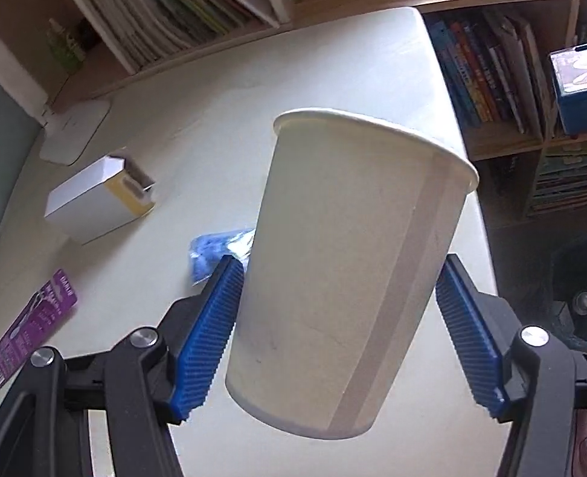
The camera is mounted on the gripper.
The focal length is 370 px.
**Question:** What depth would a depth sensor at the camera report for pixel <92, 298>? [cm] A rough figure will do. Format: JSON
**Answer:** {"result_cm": 34}

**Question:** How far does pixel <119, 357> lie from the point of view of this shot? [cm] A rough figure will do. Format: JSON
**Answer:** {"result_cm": 7}

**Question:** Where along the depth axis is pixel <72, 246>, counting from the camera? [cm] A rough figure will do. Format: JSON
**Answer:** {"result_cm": 38}

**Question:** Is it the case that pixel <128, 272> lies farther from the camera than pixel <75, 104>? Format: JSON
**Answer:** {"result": false}

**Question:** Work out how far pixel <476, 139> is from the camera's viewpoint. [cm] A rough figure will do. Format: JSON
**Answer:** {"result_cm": 67}

